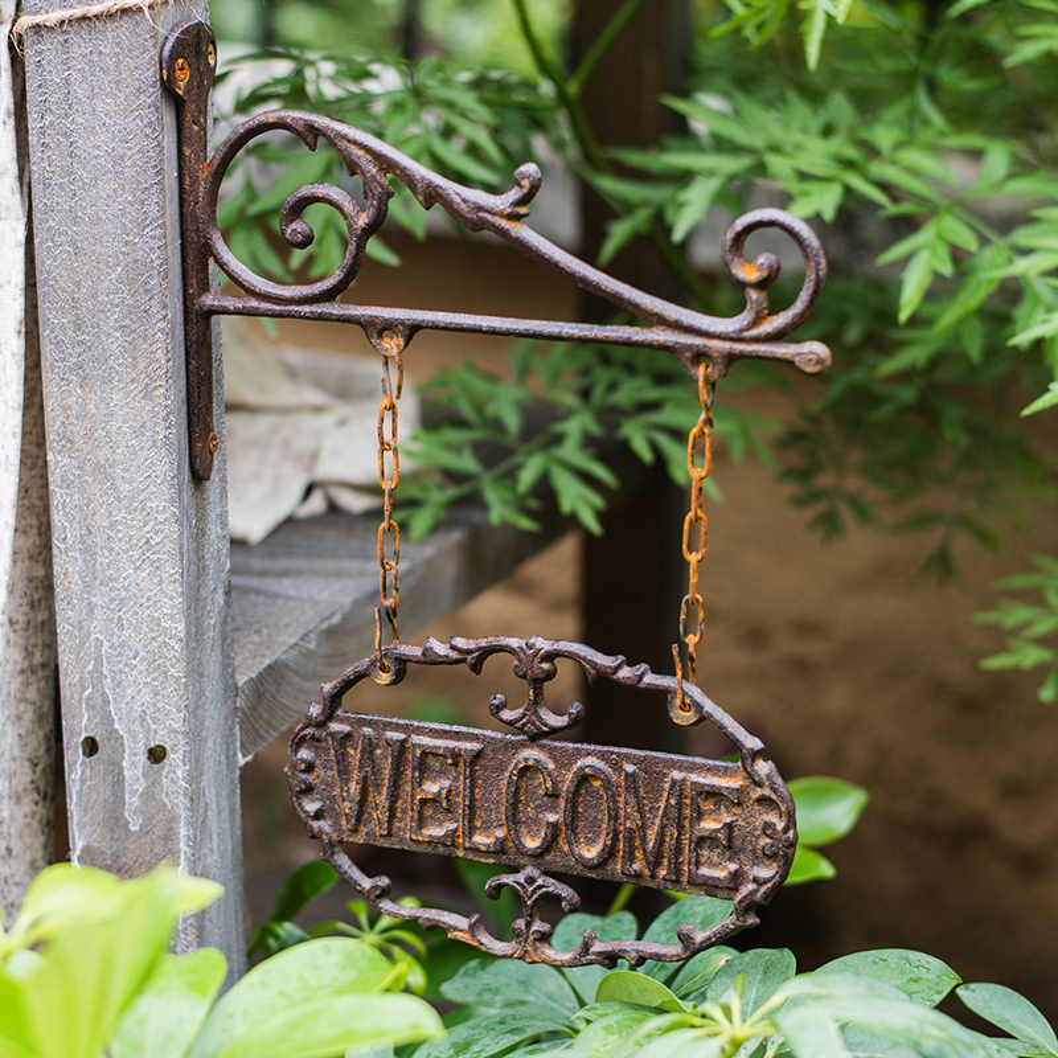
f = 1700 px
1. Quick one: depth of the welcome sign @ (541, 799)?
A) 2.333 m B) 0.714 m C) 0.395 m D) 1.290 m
B) 0.714 m
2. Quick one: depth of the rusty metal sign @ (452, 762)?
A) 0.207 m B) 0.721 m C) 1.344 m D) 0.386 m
B) 0.721 m
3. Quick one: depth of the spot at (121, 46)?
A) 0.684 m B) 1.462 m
A) 0.684 m
